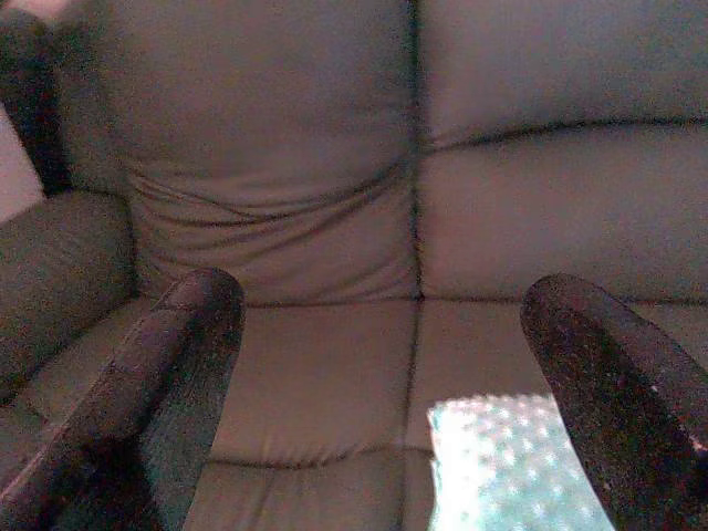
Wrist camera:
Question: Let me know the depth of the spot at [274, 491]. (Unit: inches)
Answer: 19.1 in.

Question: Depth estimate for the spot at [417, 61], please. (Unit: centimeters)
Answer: 69.4 cm.

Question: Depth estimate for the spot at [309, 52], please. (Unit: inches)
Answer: 25.6 in.

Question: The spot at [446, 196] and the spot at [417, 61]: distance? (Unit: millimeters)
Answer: 213 mm.

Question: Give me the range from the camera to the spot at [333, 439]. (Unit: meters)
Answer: 0.531 m.

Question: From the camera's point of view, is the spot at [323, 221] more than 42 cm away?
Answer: Yes.

